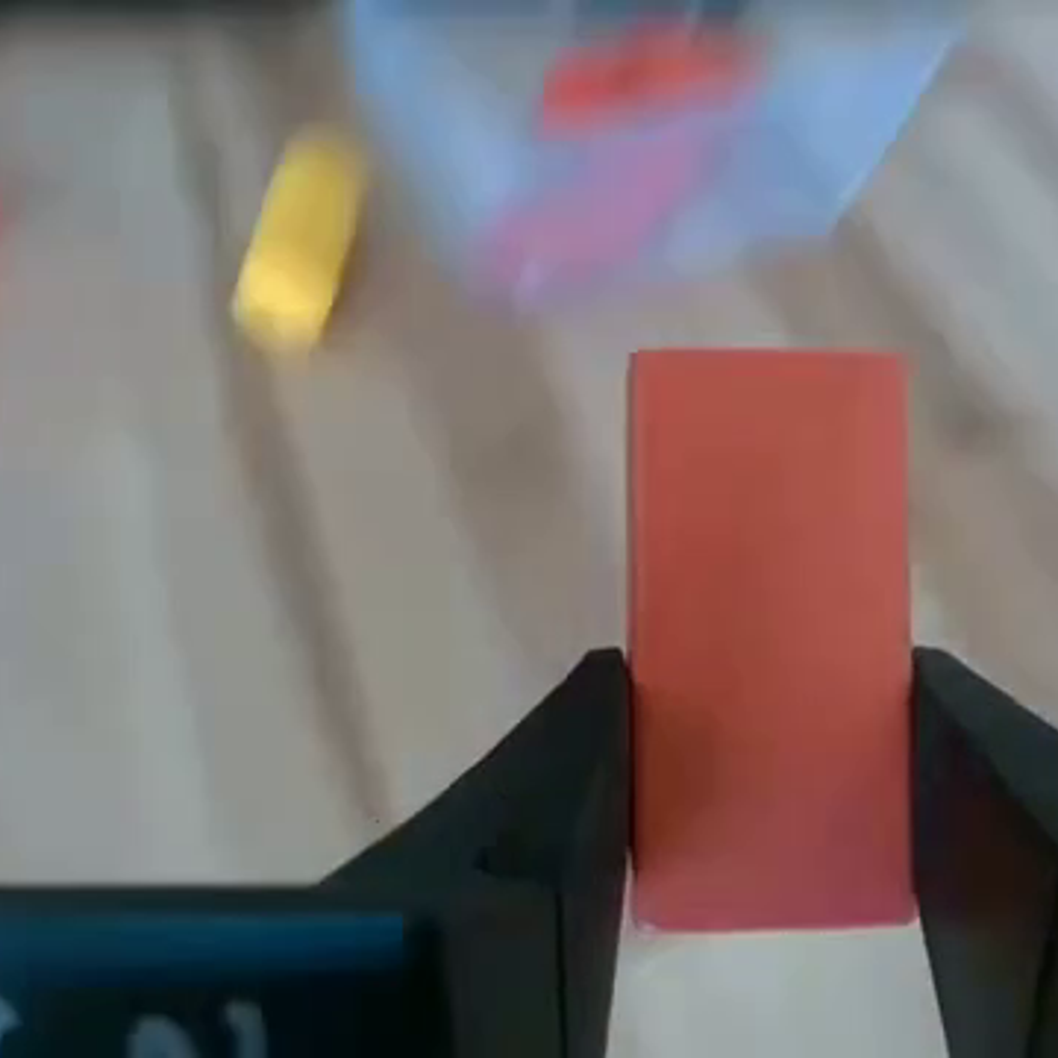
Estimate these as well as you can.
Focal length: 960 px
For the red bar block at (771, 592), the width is 2.9 cm.
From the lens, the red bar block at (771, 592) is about 10.1 cm away.
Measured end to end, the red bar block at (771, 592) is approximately 6.1 cm.
